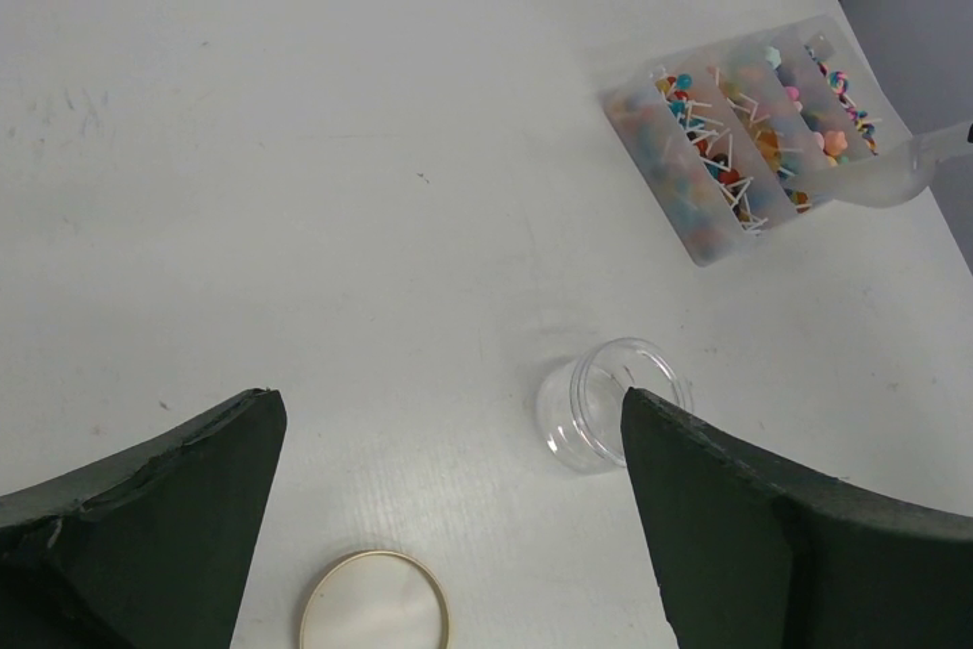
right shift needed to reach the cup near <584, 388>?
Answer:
yes
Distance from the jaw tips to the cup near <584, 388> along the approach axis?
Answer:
5.4 inches
